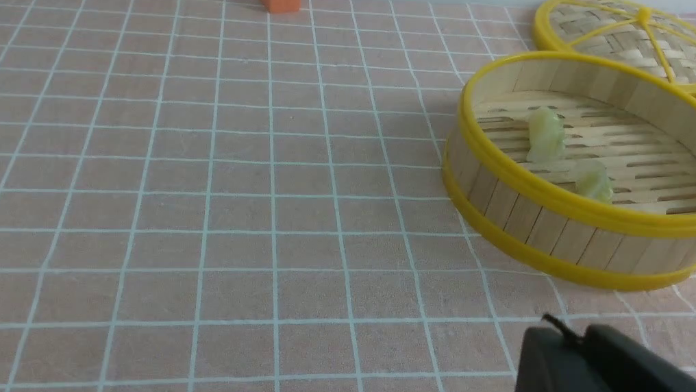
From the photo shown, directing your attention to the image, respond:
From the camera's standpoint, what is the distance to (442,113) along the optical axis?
1.939 ft

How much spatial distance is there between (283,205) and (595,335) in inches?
14.48

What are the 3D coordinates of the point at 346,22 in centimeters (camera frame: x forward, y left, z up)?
(70.8, 0.1, 19.6)

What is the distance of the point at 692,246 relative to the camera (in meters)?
0.42

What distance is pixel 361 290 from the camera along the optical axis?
1.355 feet

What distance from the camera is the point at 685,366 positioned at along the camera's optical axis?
0.40 m

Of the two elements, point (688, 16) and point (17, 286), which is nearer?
point (17, 286)

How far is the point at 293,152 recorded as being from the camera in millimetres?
516

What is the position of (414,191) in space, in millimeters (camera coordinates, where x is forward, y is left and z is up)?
(498, -54, 4)

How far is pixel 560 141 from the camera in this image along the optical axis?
19.72 inches

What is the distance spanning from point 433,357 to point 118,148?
0.29 m

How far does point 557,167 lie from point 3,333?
1.319 ft

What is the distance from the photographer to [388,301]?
409 mm

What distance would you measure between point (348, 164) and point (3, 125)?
28.0cm

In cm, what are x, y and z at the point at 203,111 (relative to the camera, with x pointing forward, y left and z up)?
(54.4, 12.8, 7.4)

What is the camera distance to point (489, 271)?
0.44 m

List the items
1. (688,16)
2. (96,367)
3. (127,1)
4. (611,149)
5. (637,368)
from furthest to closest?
(688,16) → (127,1) → (611,149) → (96,367) → (637,368)

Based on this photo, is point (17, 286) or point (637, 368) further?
point (17, 286)

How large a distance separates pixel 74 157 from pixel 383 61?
324 millimetres

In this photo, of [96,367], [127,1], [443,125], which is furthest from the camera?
[127,1]

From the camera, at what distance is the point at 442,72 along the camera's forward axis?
0.65 m

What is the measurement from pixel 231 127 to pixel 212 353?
229 millimetres

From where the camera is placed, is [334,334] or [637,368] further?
[334,334]
